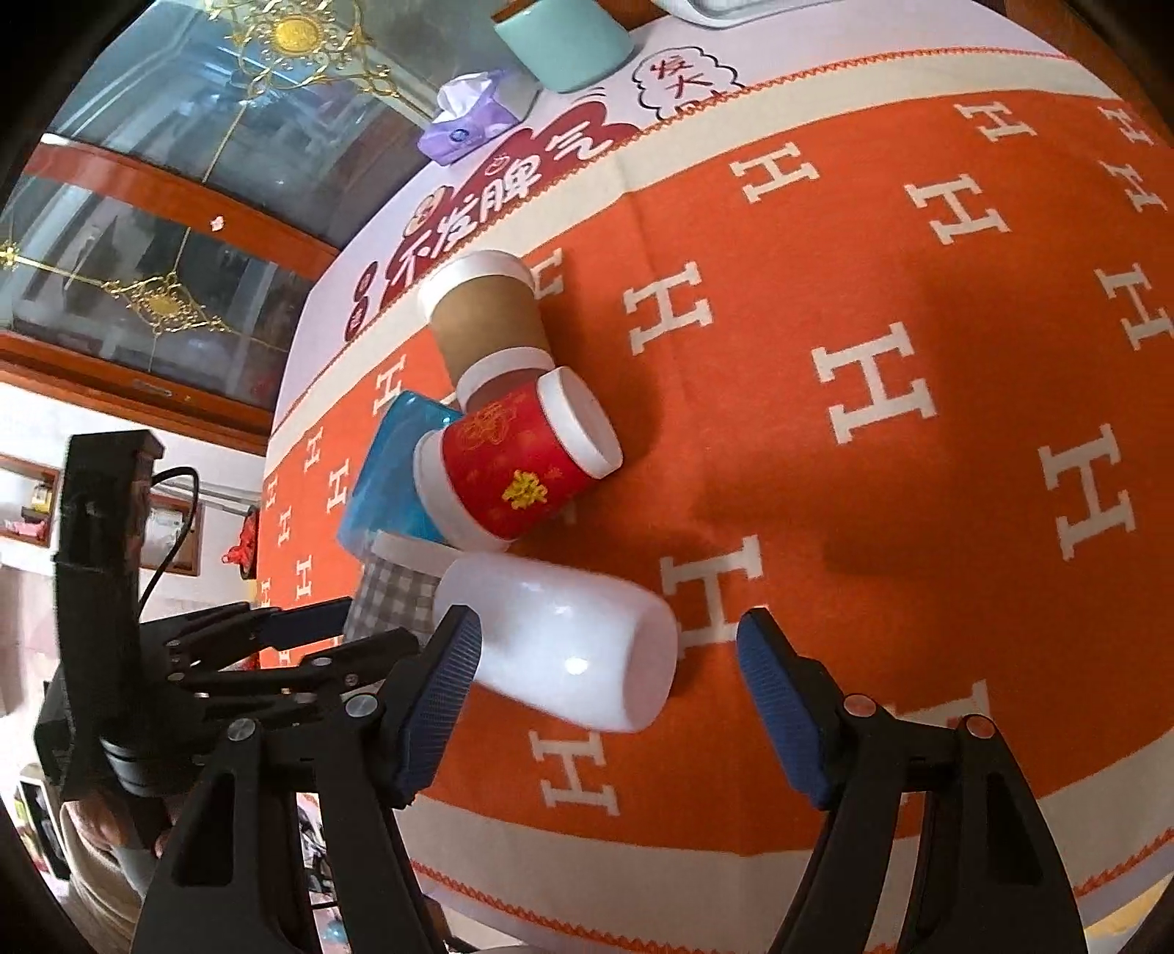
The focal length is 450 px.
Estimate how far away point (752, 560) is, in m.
0.181
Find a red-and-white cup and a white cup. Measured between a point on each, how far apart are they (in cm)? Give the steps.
Red-and-white cup: pixel (507, 465), depth ≈ 18.8 cm
White cup: pixel (585, 647), depth ≈ 15.2 cm
Difference in the image plane ≈ 7.5 cm
Depth difference = 18.8 - 15.2 = 3.6 cm
Distance = sqrt(difference in the image plane^2 + depth difference^2) = sqrt(7.5^2 + 3.6^2) = 8.3 cm
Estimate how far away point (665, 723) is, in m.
0.187
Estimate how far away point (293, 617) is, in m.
0.181
